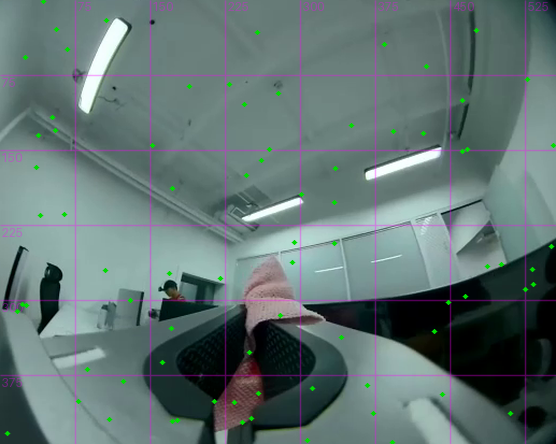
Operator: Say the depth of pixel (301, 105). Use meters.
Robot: 2.03 m.
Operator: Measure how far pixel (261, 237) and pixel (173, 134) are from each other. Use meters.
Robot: 2.64 m.
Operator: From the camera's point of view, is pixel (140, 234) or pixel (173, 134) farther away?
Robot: Pixel (140, 234).
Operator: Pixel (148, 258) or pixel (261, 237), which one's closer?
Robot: Pixel (148, 258).
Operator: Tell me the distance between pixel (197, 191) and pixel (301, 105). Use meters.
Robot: 2.64 m.
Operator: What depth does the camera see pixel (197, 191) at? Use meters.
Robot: 3.25 m.
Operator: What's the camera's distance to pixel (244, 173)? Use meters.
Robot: 3.06 m.
